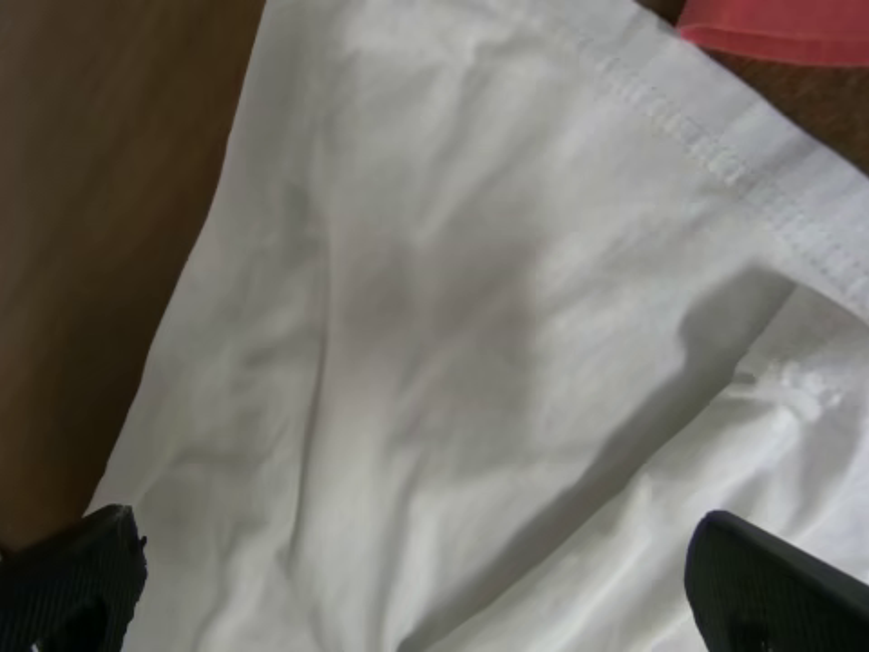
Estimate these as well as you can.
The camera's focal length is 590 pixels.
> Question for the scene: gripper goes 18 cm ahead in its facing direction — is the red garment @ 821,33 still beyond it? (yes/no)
No
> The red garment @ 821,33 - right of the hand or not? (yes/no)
Yes
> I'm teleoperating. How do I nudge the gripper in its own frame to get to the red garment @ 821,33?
Right: 9.2 cm, up: 7.6 cm and forward: 7.6 cm
